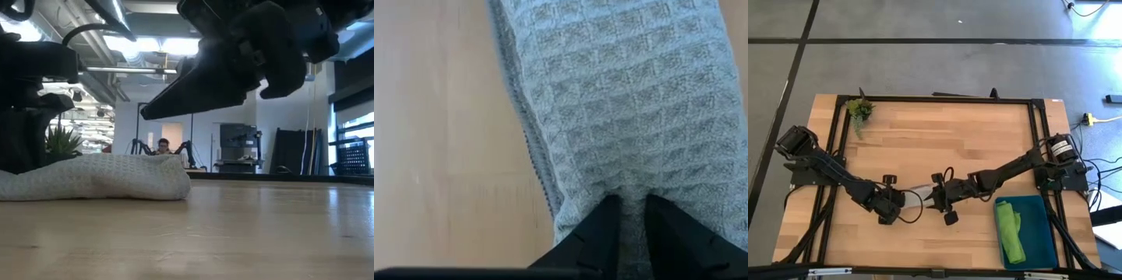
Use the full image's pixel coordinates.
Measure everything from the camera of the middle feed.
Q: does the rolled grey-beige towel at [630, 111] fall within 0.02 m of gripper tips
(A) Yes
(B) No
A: B
